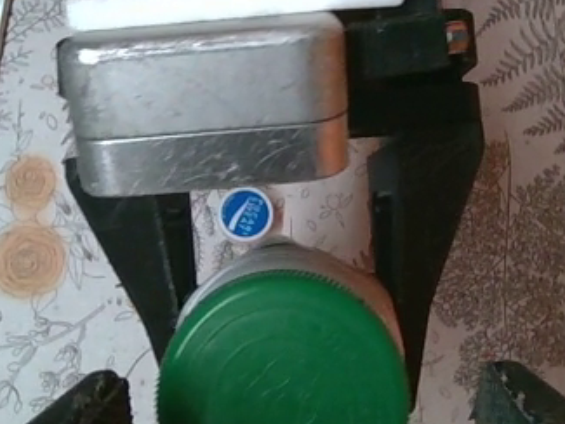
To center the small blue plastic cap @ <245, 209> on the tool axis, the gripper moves 1 in left and 4 in down.
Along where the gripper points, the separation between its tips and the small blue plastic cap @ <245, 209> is 9 in.
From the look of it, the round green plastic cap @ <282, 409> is 4 in from the camera.
